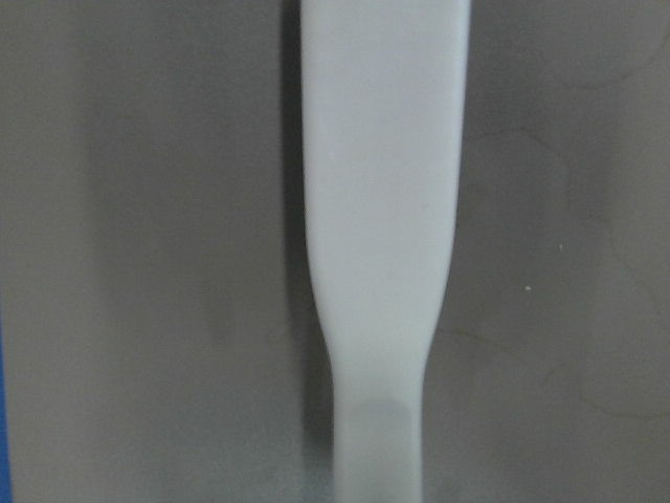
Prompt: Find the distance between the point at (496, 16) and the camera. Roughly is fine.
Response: 0.16 m, roughly.

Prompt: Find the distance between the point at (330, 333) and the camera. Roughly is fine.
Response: 0.15 m, roughly.

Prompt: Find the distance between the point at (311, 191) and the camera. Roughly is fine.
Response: 0.14 m, roughly.

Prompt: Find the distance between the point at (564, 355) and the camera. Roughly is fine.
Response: 0.19 m, roughly.

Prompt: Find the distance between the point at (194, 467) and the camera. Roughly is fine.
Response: 0.19 m, roughly.

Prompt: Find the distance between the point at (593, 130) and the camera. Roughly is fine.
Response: 0.17 m, roughly.

